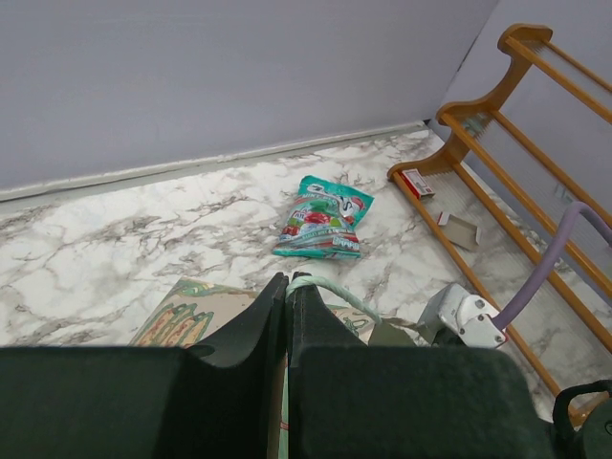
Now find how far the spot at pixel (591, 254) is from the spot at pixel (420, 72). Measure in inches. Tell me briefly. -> About 18.8 inches.
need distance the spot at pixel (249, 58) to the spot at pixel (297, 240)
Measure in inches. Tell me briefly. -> Best guess: 11.1 inches.
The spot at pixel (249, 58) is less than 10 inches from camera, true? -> No.
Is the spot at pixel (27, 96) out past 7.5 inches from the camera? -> Yes.
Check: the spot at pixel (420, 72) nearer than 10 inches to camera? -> No.
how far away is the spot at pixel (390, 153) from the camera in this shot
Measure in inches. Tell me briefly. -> Roughly 31.7 inches from the viewpoint.
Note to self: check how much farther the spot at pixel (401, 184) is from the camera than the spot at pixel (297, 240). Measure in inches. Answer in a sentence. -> I'd say 5.8 inches.
